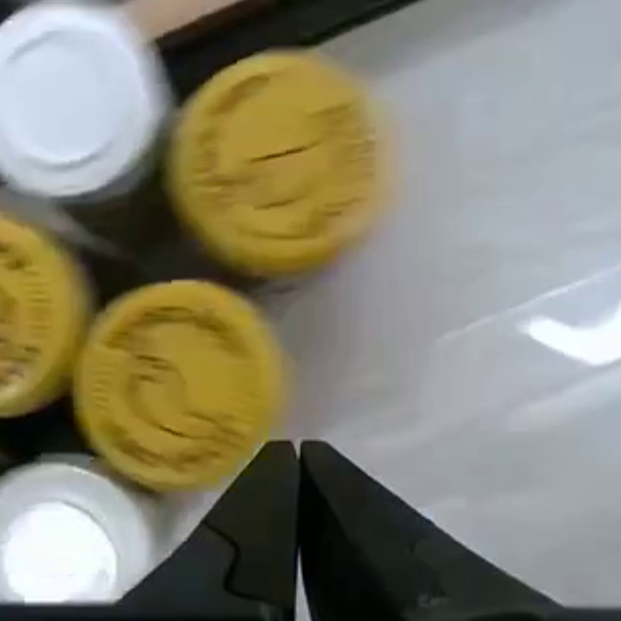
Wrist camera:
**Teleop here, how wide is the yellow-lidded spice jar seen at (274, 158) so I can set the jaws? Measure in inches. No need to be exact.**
I'd estimate 2 in.

